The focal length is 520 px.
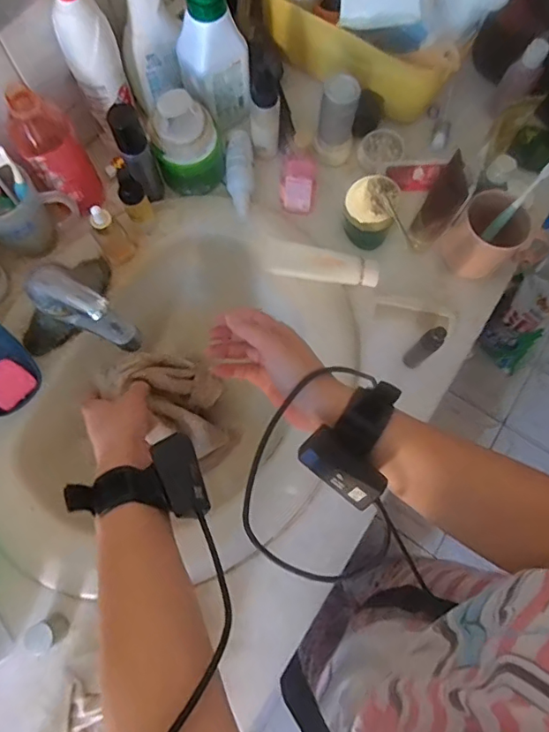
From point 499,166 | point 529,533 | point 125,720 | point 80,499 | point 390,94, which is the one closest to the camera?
point 125,720

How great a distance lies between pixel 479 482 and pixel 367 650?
9.55 inches

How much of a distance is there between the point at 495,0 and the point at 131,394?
58.3 cm

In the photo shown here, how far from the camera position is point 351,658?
566 mm

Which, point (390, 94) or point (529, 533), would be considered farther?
point (390, 94)

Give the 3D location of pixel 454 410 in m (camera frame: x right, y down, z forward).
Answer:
(0.483, 0.114, 1.407)

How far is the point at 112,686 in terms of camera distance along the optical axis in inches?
12.88

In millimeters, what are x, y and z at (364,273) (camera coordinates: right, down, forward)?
(114, -118, 653)

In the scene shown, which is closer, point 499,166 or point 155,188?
point 499,166

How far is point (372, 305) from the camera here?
25.72 inches

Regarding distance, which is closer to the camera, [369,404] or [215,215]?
[369,404]

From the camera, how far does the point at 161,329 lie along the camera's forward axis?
72.1 cm

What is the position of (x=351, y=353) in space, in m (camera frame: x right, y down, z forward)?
(0.097, -0.017, 0.656)

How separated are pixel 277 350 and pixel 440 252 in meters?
0.32

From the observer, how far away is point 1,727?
56.2cm

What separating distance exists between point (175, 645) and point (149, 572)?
5.2 centimetres

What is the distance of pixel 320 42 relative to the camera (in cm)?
64.3

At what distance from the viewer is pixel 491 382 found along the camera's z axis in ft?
4.45

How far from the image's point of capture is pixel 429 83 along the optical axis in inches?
24.15

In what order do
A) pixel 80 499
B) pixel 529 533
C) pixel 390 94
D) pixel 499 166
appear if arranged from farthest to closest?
1. pixel 390 94
2. pixel 499 166
3. pixel 80 499
4. pixel 529 533

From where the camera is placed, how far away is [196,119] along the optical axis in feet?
1.99

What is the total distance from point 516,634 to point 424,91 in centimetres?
59.1

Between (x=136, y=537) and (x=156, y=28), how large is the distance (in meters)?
0.56
